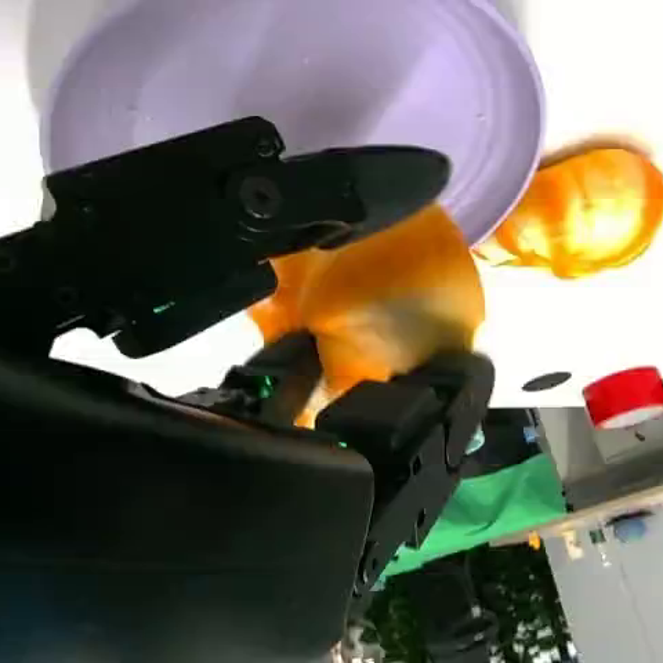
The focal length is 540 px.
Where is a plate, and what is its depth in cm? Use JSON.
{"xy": [303, 82], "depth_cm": 20.7}
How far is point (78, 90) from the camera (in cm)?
17.6
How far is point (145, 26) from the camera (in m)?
0.168
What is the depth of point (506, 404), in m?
0.675
